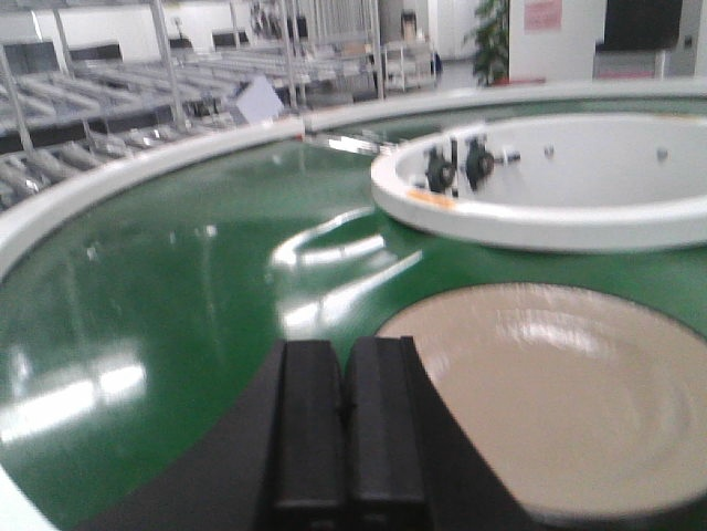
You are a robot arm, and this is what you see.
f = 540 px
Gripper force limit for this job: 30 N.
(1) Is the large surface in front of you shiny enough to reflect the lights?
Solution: Yes, it shows bright reflections.
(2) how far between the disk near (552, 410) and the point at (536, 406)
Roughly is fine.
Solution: approximately 1 centimetre
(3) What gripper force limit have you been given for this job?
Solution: 30 N
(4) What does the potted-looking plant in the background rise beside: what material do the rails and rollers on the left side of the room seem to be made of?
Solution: They seem to be made of metal.
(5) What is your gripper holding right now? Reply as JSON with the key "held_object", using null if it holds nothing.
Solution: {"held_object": null}
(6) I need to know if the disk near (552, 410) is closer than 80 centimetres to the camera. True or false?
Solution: true
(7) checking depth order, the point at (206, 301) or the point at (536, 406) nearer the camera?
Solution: the point at (536, 406)
